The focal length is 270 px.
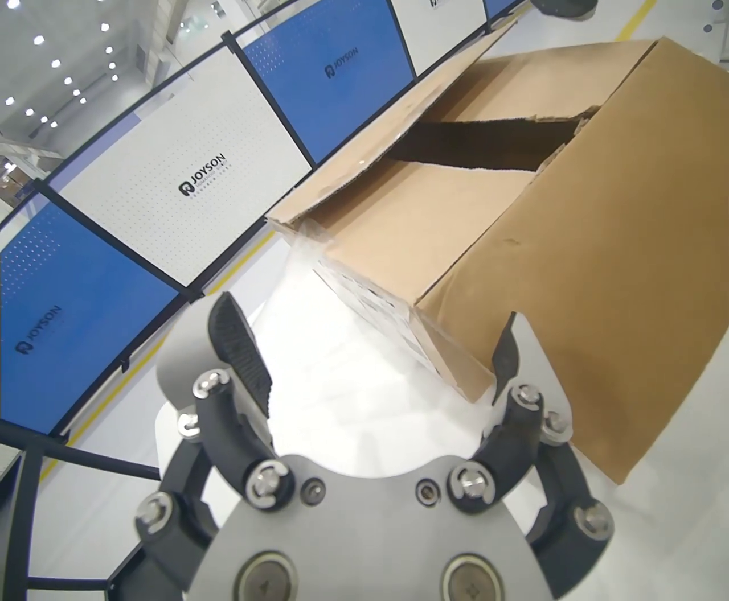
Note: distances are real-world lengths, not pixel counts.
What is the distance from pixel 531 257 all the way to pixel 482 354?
2.42 inches

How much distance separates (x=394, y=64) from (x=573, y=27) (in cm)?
173.0

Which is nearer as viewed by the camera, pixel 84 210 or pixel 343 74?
pixel 84 210

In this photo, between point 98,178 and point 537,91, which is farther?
point 98,178

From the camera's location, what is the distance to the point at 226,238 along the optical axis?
7.234 ft

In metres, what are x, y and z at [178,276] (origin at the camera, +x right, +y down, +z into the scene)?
(-1.518, -0.192, 2.086)

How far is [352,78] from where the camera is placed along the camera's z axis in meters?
2.345

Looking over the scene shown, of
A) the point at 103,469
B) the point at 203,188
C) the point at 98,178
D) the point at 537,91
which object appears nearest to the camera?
the point at 537,91

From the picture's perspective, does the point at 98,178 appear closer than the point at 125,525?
No

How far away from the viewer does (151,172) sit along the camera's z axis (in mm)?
1754

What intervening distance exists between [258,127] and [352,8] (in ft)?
4.267

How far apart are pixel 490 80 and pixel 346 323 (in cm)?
32.1

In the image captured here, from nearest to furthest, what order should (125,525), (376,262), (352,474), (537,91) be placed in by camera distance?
(376,262) → (537,91) → (352,474) → (125,525)

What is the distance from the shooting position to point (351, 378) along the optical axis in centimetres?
32.9

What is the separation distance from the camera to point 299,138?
227.2 cm

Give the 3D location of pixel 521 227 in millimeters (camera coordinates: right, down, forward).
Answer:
(85, -42, 153)

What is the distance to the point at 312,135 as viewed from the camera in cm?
233.0

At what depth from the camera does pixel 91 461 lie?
45.7 centimetres

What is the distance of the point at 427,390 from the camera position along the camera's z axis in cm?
27.9

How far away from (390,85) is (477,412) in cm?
323.4

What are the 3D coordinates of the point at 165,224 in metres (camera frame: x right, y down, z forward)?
(-1.494, -0.552, 1.907)

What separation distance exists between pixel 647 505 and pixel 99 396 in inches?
119.44

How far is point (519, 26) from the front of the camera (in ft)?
9.295
